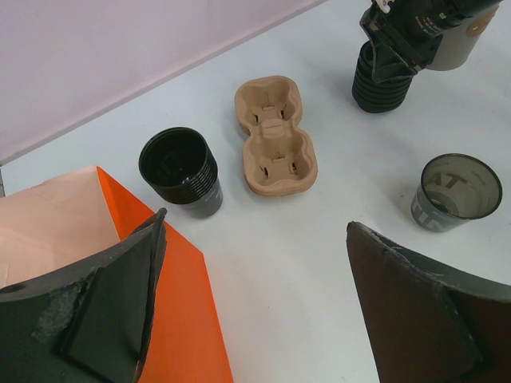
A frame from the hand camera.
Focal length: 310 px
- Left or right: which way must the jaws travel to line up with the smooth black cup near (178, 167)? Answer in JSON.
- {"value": "left"}
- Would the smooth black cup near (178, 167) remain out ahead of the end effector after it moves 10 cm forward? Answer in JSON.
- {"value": true}
